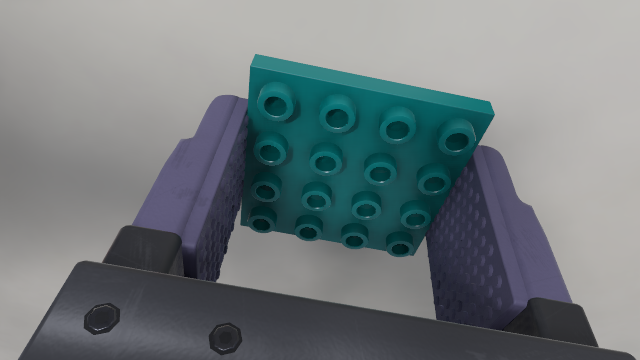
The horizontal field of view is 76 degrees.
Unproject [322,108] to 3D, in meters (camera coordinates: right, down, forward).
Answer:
(0.001, -0.018, 0.104)

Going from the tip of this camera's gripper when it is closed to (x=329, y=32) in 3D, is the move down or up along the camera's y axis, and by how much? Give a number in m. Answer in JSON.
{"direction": "up", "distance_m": 0.057}

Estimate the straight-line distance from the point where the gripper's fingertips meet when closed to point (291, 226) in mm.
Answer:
30

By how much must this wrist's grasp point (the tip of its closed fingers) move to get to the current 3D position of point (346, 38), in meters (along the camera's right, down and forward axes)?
(0.002, -0.055, 0.039)

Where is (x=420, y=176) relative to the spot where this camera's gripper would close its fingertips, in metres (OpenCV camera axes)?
(0.020, 0.003, -0.013)

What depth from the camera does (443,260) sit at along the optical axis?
0.395ft

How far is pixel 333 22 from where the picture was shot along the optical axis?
6.52 inches

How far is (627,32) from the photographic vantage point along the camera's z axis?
6.27 inches

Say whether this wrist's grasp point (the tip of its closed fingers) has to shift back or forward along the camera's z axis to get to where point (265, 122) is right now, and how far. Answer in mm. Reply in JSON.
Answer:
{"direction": "back", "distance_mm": 18}

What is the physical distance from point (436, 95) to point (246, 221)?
3.00 inches

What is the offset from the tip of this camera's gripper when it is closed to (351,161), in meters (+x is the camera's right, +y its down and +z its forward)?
(0.000, -0.002, -0.010)

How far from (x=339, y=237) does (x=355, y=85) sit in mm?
61

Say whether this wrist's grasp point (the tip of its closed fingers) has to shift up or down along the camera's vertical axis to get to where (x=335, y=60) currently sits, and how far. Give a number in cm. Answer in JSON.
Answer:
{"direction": "up", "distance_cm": 4.8}

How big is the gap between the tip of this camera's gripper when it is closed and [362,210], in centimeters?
1.5

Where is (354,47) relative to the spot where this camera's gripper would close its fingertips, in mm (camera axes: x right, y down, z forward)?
(6, -52, 41)

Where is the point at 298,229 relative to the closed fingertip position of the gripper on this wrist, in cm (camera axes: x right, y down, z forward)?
(-1.6, 2.0, 0.7)

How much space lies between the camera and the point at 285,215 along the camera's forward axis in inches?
5.50

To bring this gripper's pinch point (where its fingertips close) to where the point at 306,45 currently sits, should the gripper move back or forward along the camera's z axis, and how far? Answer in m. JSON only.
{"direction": "forward", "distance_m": 0.042}

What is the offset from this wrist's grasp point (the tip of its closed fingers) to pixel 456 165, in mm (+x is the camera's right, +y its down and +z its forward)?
(31, 0, -13)

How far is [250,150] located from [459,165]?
0.199ft
